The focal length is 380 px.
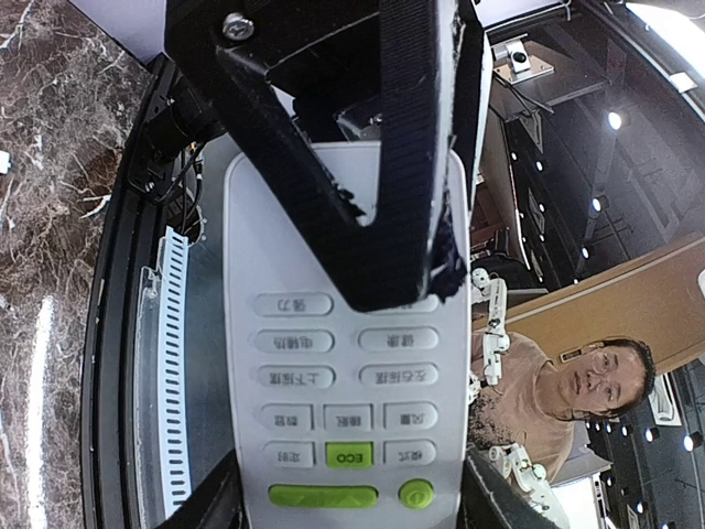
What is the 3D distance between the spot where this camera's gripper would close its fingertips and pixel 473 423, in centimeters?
86.7

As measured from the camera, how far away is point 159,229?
0.434 metres

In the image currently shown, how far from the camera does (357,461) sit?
0.257 ft

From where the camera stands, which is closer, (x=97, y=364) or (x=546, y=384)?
(x=97, y=364)

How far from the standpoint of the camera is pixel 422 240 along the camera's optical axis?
0.064 m

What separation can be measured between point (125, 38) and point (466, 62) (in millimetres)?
622

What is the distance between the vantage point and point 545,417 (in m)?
0.780

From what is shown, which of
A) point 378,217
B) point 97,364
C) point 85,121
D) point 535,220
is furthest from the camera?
point 535,220

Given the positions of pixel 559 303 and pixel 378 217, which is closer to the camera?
pixel 378 217

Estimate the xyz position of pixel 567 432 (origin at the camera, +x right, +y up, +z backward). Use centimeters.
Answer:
(54.9, -40.7, -75.0)

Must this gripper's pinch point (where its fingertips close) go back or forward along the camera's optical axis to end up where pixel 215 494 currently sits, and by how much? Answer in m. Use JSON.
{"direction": "back", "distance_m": 0.023}

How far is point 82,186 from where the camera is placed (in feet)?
1.108

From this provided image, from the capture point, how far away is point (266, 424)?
3.10 inches

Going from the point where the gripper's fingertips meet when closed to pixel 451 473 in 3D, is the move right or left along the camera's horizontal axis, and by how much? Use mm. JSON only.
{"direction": "right", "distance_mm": 23}

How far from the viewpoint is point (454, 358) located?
79mm

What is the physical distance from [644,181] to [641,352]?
3.164 metres

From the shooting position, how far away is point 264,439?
0.258ft

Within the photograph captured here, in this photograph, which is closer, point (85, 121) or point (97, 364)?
point (97, 364)

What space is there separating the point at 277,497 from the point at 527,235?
206.19 inches

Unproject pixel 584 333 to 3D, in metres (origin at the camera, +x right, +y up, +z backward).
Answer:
(1.377, -0.385, -1.835)

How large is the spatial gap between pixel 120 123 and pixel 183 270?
8.54 inches

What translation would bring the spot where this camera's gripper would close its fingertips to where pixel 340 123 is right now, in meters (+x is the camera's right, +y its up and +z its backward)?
(-0.003, 0.099, -0.023)

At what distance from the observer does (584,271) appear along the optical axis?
4078mm

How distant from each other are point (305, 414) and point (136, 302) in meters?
0.358

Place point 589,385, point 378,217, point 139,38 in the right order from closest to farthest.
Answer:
point 378,217
point 139,38
point 589,385

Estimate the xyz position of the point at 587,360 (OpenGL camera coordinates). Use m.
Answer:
(0.588, -0.228, -0.759)
